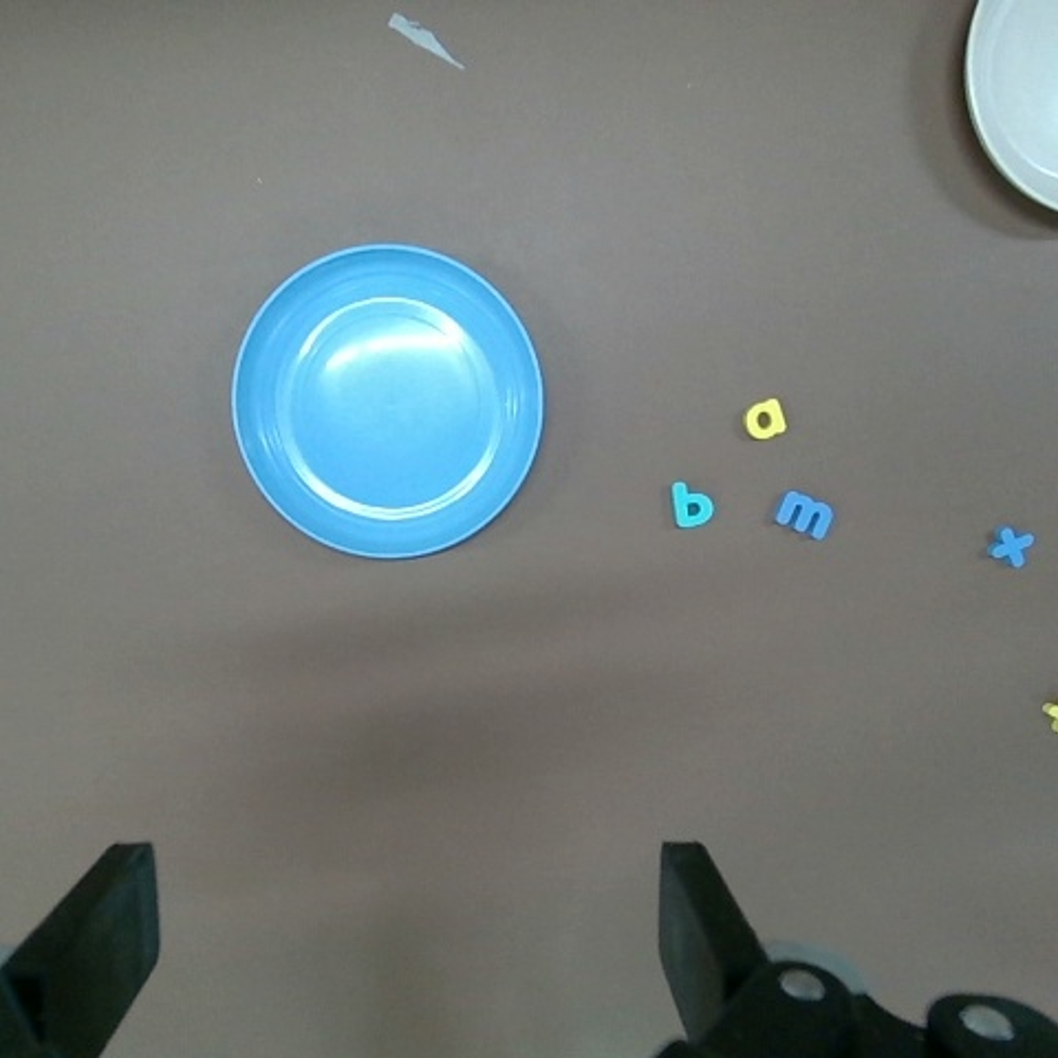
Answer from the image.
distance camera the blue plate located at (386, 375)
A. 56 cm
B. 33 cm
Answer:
A
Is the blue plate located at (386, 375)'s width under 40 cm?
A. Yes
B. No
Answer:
A
